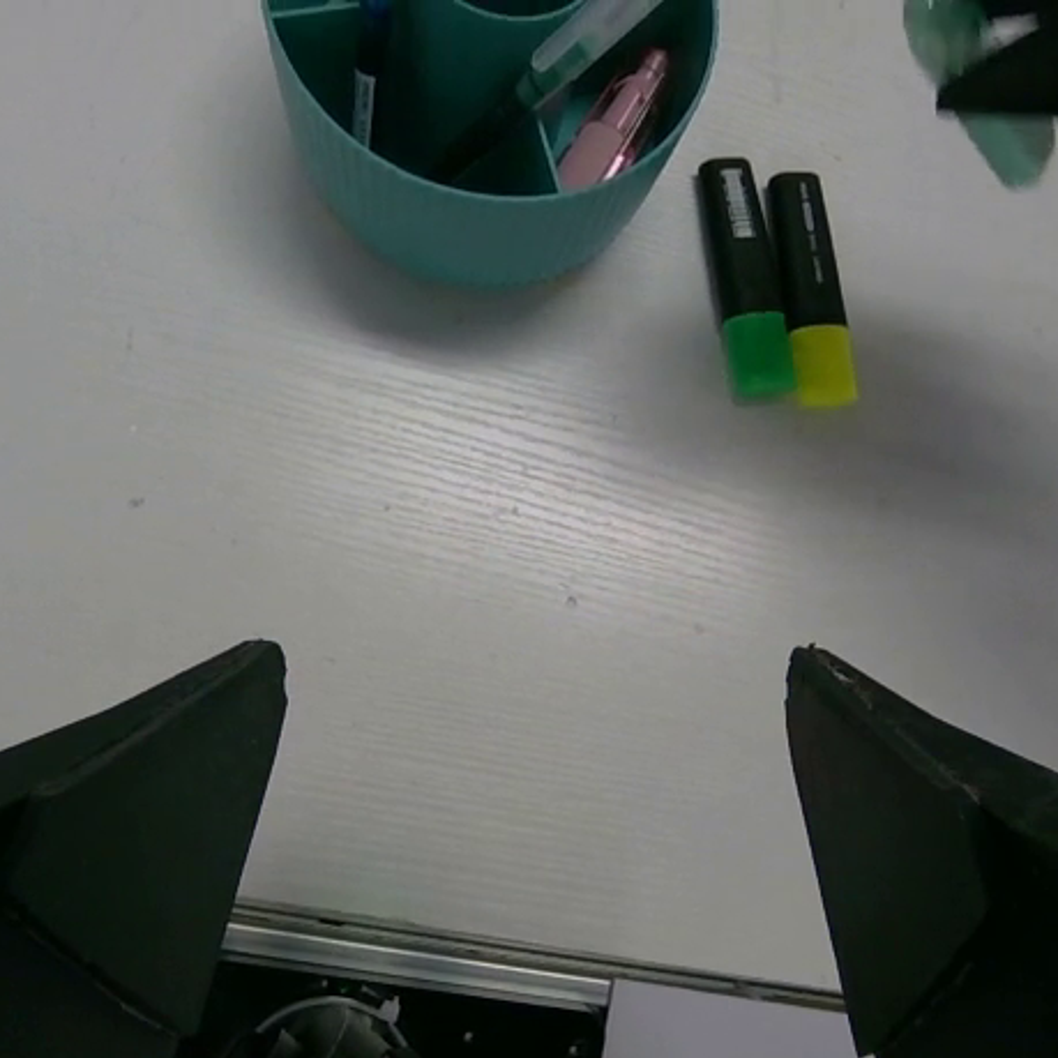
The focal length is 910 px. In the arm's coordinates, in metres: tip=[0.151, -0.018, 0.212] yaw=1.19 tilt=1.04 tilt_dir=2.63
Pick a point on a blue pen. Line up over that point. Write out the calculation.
Blue pen: at (379, 44)
Where the gripper would land: (437, 677)
Error right in the image ≈ -0.031 m
Error up in the image ≈ 0.202 m
Image right, in the arm's axes = (cos(yaw), sin(yaw)) = (cos(1.19), sin(1.19)) = (0.372, 0.928)
Image up, in the arm's axes = (-sin(yaw), cos(yaw)) = (-0.928, 0.372)
Move = error right × image right + error up × image up = -0.031 × (0.372, 0.928) + 0.202 × (-0.928, 0.372) = (-0.199, 0.046) m
New position = tip + move = (0.151, -0.018) + (-0.199, 0.046) = (-0.048, 0.028) m
Distance to move = √((-0.199)² + 0.046²) = 0.204 m
Already lined up (within 0.02 m)? 0.204 ≥ 0.02, so no
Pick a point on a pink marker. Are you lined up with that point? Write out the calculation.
Pink marker: at (614, 132)
Where the gripper would land: (437, 677)
Error right in the image ≈ 0.055 m
Error up in the image ≈ 0.200 m
Image right, in the arm's axes = (cos(yaw), sin(yaw)) = (cos(1.19), sin(1.19)) = (0.372, 0.928)
Image up, in the arm's axes = (-sin(yaw), cos(yaw)) = (-0.928, 0.372)
Move = error right × image right + error up × image up = 0.055 × (0.372, 0.928) + 0.200 × (-0.928, 0.372) = (-0.165, 0.125) m
New position = tip + move = (0.151, -0.018) + (-0.165, 0.125) = (-0.014, 0.107) m
Distance to move = √((-0.165)² + 0.125²) = 0.207 m
Lined up (within 0.02 m)? 0.207 ≥ 0.02, so no
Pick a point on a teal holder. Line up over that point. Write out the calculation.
Teal holder: at (505, 229)
Where the gripper would land: (437, 677)
Error right in the image ≈ 0.013 m
Error up in the image ≈ 0.147 m
Image right, in the arm's axes = (cos(yaw), sin(yaw)) = (cos(1.19), sin(1.19)) = (0.372, 0.928)
Image up, in the arm's axes = (-sin(yaw), cos(yaw)) = (-0.928, 0.372)
Move = error right × image right + error up × image up = 0.013 × (0.372, 0.928) + 0.147 × (-0.928, 0.372) = (-0.132, 0.067) m
New position = tip + move = (0.151, -0.018) + (-0.132, 0.067) = (0.019, 0.049) m
Distance to move = √((-0.132)² + 0.067²) = 0.148 m
Already lined up (within 0.02 m)? 0.148 ≥ 0.02, so no
